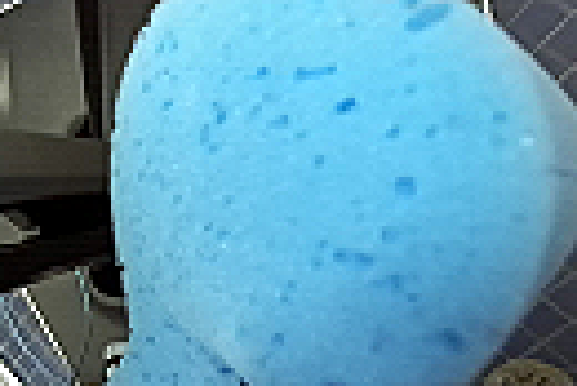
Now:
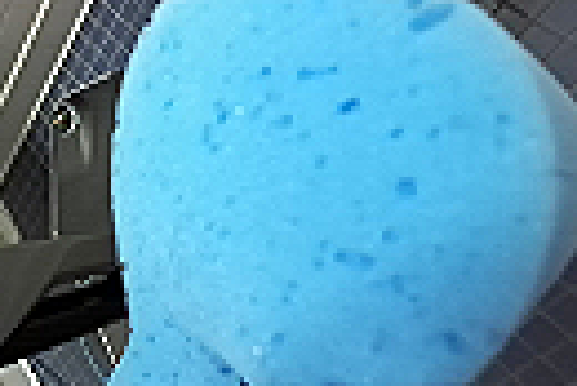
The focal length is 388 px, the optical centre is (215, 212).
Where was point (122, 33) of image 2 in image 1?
out of view
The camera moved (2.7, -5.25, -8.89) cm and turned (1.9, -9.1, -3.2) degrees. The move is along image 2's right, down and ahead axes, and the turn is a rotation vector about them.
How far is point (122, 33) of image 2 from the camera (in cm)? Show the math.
Same point in image 1: out of view, so can't triangulate
Depth ≈ 96.4 cm
